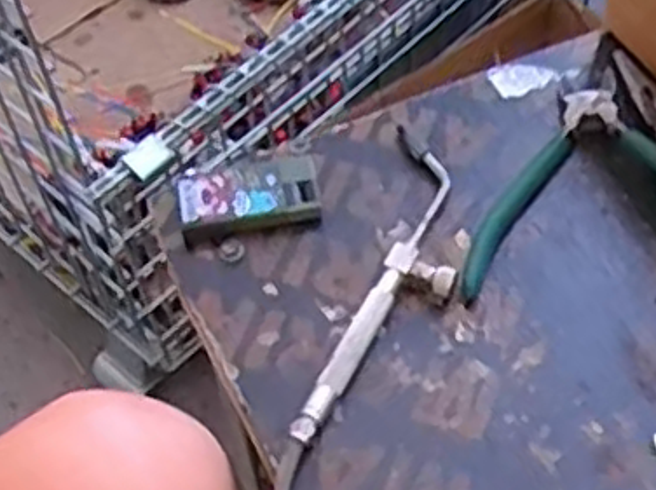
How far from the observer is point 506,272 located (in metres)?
0.464

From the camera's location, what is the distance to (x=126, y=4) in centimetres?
126.1

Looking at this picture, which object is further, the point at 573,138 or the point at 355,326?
the point at 573,138

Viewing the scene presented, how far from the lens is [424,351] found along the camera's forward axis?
441 mm

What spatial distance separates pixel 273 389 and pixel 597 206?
0.583 ft

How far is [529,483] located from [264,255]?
158 mm

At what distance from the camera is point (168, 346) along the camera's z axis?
96.7 centimetres

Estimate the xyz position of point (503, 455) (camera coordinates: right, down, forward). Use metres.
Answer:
(0.072, 0.086, 0.416)

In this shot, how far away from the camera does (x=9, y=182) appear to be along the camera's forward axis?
3.364ft

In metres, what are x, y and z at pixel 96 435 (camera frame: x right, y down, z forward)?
(-0.086, 0.071, 0.380)

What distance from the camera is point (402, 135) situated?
0.509 meters

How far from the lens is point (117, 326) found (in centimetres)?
98.7

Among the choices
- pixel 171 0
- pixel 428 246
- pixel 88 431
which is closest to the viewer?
pixel 88 431

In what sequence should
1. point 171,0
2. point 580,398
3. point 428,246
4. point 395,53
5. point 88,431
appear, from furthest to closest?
point 171,0 > point 395,53 > point 428,246 > point 580,398 > point 88,431

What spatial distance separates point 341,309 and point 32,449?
0.149 meters

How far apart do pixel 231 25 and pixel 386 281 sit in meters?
0.869

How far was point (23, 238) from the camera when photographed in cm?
107.9

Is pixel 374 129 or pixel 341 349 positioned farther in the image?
pixel 374 129

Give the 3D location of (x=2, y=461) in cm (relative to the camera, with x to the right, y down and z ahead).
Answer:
(-12.0, 8.0, 37.6)

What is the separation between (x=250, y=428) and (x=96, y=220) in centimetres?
43.5

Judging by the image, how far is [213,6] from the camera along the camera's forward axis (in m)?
1.254

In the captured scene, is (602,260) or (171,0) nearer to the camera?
(602,260)

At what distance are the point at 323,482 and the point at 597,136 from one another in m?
0.220
